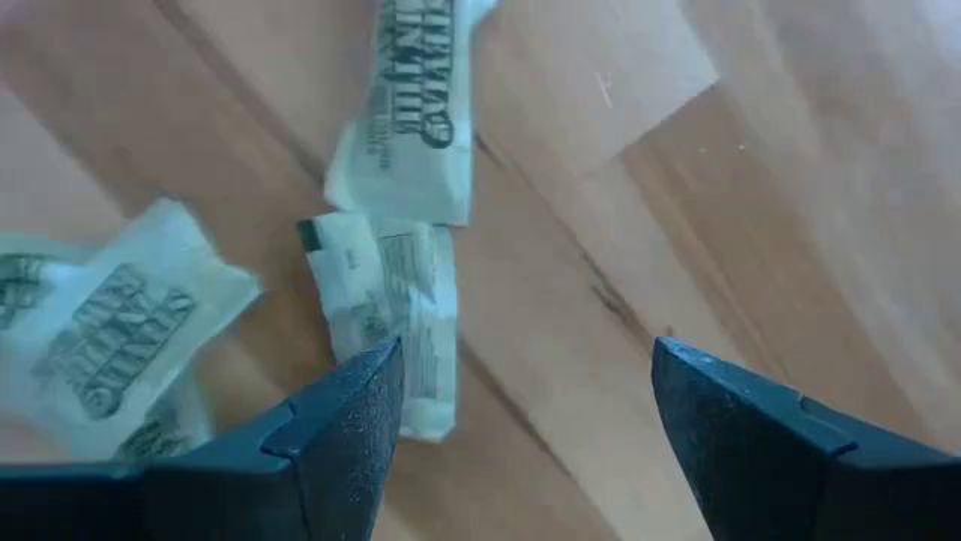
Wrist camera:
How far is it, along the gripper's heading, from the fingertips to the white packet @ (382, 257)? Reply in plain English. The remaining forward travel before the fingers are even with the white packet @ (382, 257) is 1.1 centimetres.
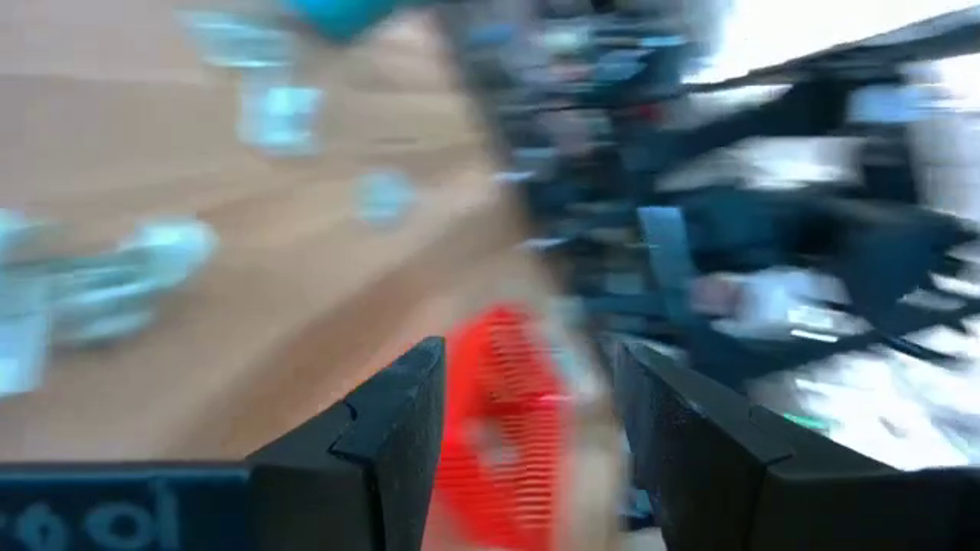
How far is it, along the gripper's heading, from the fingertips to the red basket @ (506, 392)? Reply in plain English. The remaining forward travel before the fingers are even with the red basket @ (506, 392) is 26.0 centimetres.
